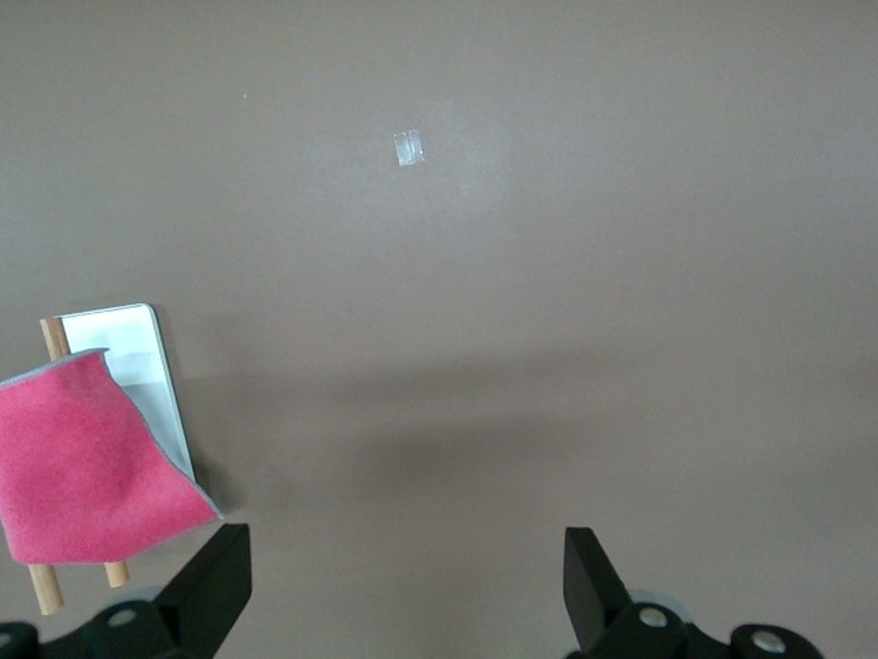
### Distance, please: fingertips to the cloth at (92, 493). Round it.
0.41 meters

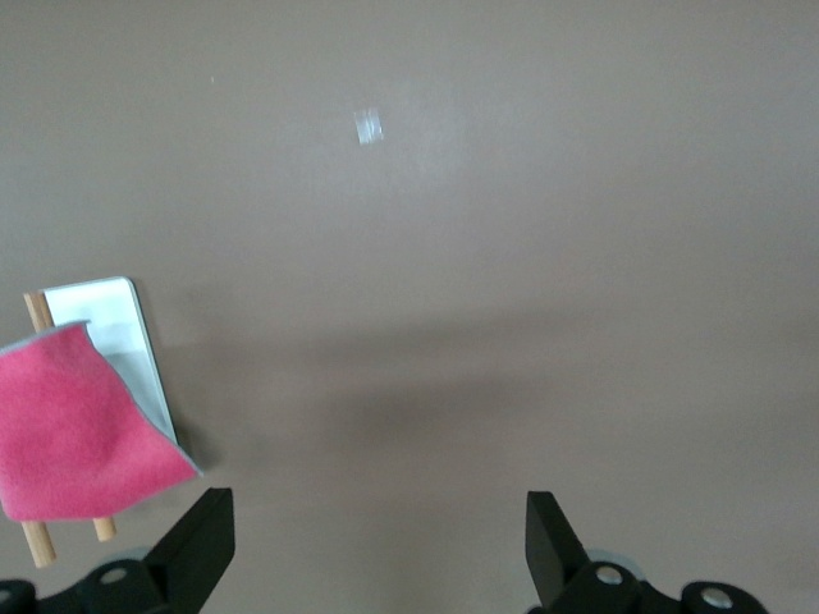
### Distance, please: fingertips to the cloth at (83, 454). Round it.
0.42 meters

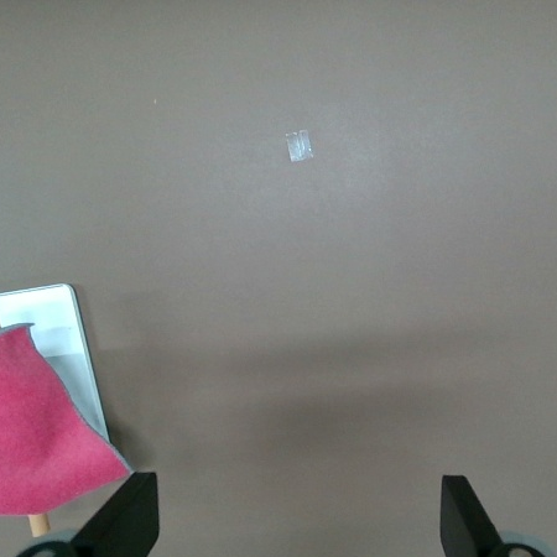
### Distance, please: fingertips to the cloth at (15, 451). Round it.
0.42 meters

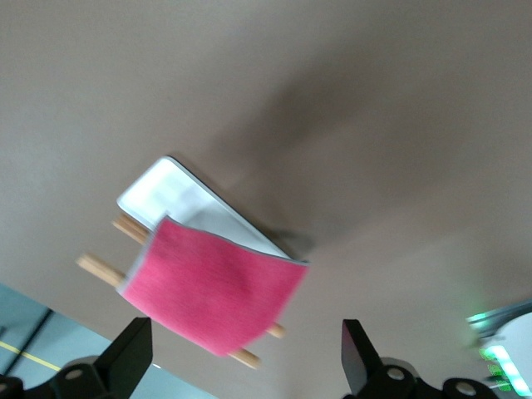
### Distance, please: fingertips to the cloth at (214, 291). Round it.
0.19 meters

